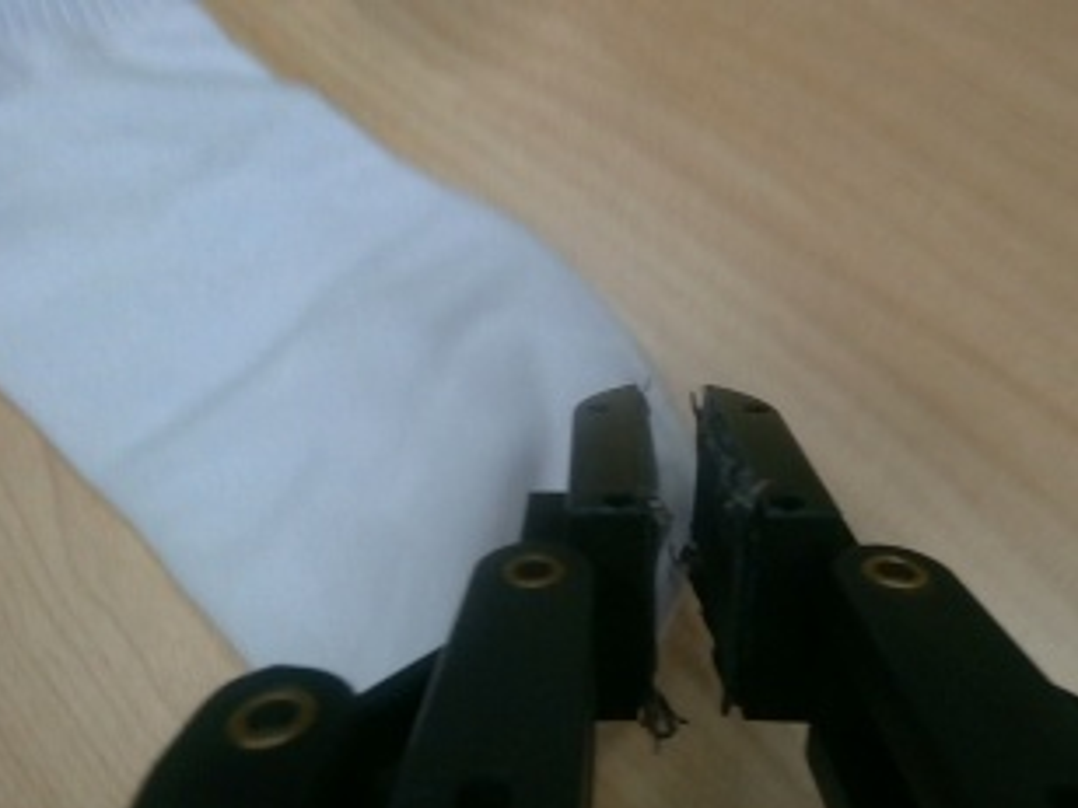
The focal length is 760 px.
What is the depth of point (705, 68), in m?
0.165
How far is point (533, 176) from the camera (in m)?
0.153
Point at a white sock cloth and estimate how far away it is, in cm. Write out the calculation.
Location: (302, 351)
Opposite edges: (52, 440), (321, 103)
Apparent size = sqrt((321 - 52)^2 + (440 - 103)^2) = 431 px
Physical size ≈ 8.2 cm
Distance = focal length * physical size / apparent size = 760 * 8.2 / 431 = 14.5 cm
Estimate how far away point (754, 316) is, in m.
0.143
